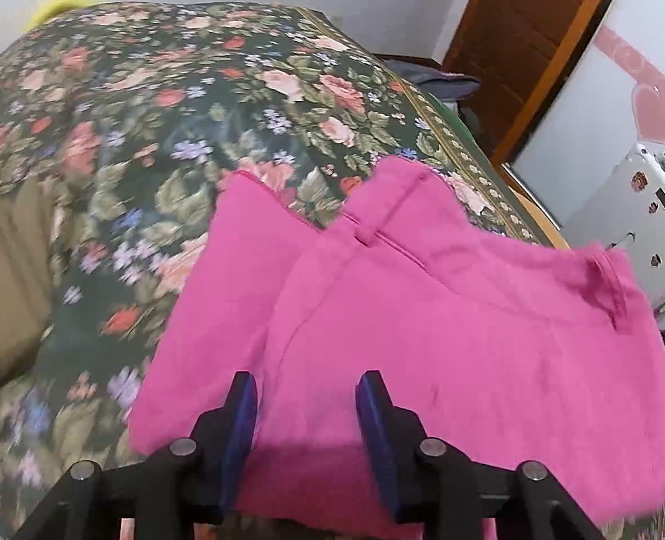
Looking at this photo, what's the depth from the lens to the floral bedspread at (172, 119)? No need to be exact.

234 millimetres

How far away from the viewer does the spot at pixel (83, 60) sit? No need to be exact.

311 millimetres

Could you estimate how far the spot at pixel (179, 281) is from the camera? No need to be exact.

184 millimetres

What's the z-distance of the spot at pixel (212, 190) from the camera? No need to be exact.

231 millimetres

